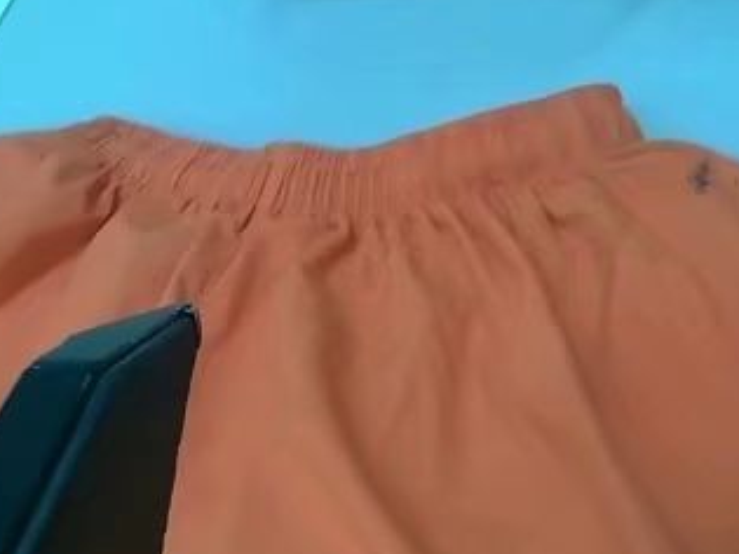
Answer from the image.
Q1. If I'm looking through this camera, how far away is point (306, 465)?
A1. Around 0.252 meters.

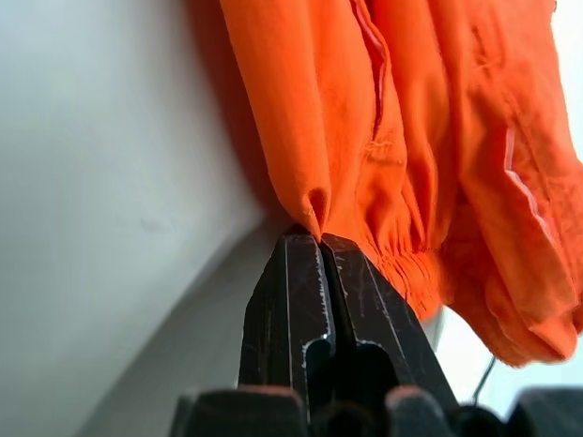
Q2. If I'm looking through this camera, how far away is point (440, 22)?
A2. Around 0.114 meters.

